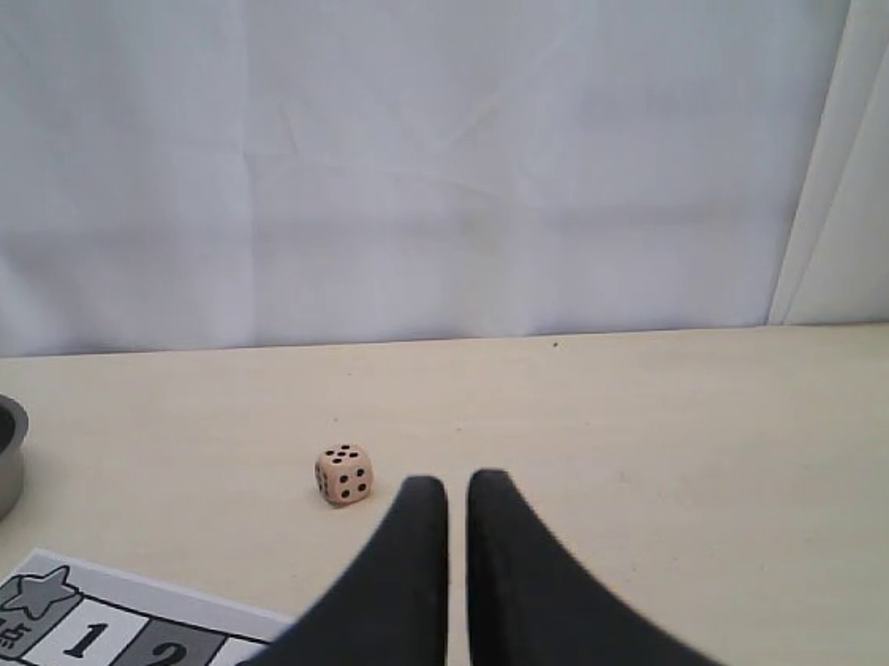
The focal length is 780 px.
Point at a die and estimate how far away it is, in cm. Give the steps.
Pixel: (344, 472)
Edge pixels: (334, 444), (354, 503)
Size in the image = √((354 - 334)² + (503 - 444)²) = 62 px
Physical size ≈ 3.9 cm
Depth = focal length × physical size / size in the image = 780 × 3.9 / 62 = 49.1 cm
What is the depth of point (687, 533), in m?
0.46
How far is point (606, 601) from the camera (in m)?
0.08
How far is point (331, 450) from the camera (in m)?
0.51
